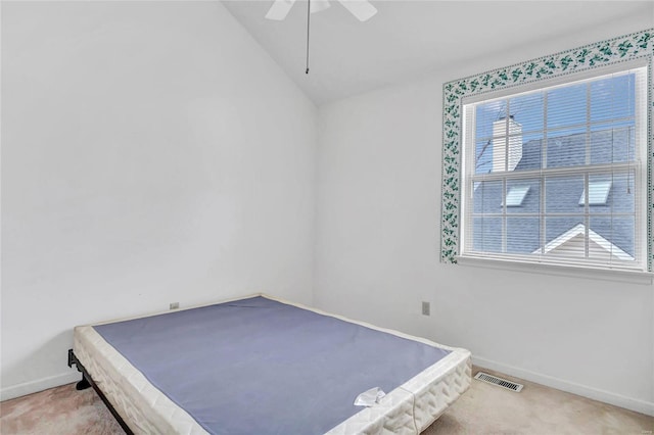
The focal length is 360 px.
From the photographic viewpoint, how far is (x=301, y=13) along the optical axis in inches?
119

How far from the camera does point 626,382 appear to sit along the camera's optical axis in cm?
216

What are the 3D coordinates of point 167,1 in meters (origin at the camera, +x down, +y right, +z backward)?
(-1.74, -1.28, -2.85)

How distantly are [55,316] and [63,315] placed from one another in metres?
0.04

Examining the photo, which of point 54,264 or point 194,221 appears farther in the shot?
point 194,221

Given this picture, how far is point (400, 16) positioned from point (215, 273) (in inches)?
103

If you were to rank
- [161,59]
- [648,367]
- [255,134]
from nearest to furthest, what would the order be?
1. [648,367]
2. [161,59]
3. [255,134]

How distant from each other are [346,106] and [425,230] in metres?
1.57

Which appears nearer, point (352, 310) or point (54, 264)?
point (54, 264)

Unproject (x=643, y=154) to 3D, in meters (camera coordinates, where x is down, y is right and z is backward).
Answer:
(-0.38, 1.93, -2.17)

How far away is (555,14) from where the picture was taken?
2303 mm

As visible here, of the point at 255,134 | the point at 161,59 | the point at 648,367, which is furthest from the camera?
the point at 255,134

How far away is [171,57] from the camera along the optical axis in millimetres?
2881

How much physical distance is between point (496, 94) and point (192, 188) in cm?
255

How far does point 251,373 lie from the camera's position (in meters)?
1.77

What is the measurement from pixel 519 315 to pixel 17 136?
355 centimetres

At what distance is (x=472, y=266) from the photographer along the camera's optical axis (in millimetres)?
2797

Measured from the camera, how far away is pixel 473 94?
2.82m

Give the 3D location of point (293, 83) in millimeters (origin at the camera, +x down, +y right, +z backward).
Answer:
(-1443, -357, -3812)

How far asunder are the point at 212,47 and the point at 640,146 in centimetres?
327

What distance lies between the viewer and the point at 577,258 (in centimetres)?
238

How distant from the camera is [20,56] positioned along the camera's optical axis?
223cm

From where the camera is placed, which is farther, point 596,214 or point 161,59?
point 161,59
